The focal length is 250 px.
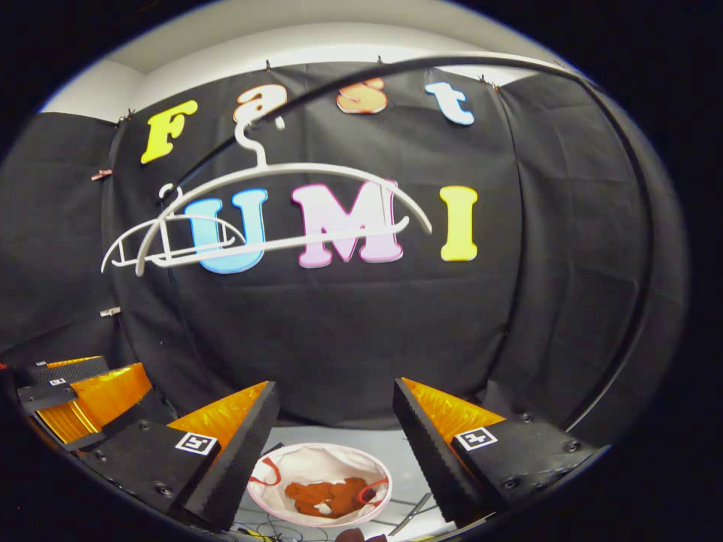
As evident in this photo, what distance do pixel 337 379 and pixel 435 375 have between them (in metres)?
0.43

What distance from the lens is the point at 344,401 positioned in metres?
0.86

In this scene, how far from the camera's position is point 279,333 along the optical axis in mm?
772

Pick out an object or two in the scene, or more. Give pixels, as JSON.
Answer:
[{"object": "rail", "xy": [375, 71]}]

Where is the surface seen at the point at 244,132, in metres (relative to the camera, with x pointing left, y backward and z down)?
(0.130, -0.214, -0.187)

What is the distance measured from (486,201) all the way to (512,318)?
0.59 m

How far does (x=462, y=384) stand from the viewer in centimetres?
97.4

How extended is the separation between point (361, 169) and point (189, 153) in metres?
0.65

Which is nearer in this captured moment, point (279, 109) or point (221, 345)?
point (279, 109)

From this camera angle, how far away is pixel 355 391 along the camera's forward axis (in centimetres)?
86.3

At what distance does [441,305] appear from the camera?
85.7 cm

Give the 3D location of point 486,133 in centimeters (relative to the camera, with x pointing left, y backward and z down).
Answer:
(-56.5, -77.6, -67.0)

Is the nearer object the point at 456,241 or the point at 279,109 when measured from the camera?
the point at 279,109

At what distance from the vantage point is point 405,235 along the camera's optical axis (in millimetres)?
788

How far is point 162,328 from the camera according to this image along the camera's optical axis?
2.341ft

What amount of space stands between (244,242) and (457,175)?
800 millimetres

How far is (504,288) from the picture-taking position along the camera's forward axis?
90.1 cm
